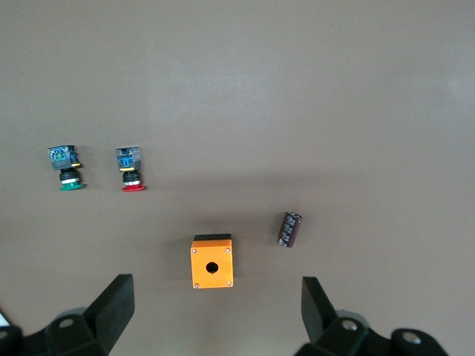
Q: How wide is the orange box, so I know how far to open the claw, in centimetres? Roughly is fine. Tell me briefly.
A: My estimate is 7 cm.
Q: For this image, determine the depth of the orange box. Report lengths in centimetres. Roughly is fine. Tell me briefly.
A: About 51 cm.
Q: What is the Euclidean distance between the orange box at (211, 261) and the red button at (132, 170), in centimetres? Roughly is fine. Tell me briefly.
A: Roughly 21 cm in a straight line.
